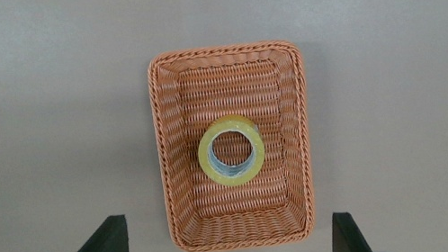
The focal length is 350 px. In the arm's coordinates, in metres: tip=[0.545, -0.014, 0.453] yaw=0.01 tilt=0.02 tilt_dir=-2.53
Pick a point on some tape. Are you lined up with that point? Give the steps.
Tape: pixel (237, 175)
Where the gripper would land: (249, 94)
Offset right in the image ≈ -0.020 m
Offset up in the image ≈ -0.129 m
Image right, in the arm's axes = (cos(yaw), sin(yaw)) = (cos(0.01), sin(0.01)) = (1.000, 0.010)
Image up, in the arm's axes = (-sin(yaw), cos(yaw)) = (-0.010, 1.000)
Move = offset right * image right + offset up * image up = -0.020 * (1.000, 0.010) + (-0.129) * (-0.010, 1.000) = (-0.019, -0.129) m
Goal = tip + move = (0.545, -0.014) + (-0.019, -0.129) = (0.526, -0.143) m
Length of the move = sqrt((-0.019)^2 + (-0.129)^2) = 0.130 m
Lined up (within 0.02 m)? 0.130 >= 0.02, so no
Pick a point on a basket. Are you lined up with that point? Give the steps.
Basket: pixel (254, 80)
Where the gripper would land: (249, 94)
Offset right in the image ≈ 0.008 m
Offset up in the image ≈ 0.024 m
Image right, in the arm's axes = (cos(yaw), sin(yaw)) = (cos(0.01), sin(0.01)) = (1.000, 0.010)
Image up, in the arm's axes = (-sin(yaw), cos(yaw)) = (-0.010, 1.000)
Move = offset right * image right + offset up * image up = 0.008 * (1.000, 0.010) + 0.024 * (-0.010, 1.000) = (0.008, 0.024) m
Goal = tip + move = (0.545, -0.014) + (0.008, 0.024) = (0.553, 0.010) m
Length of the move = sqrt(0.008^2 + 0.024^2) = 0.025 m
Lined up (within 0.02 m)? 0.025 >= 0.02, so no
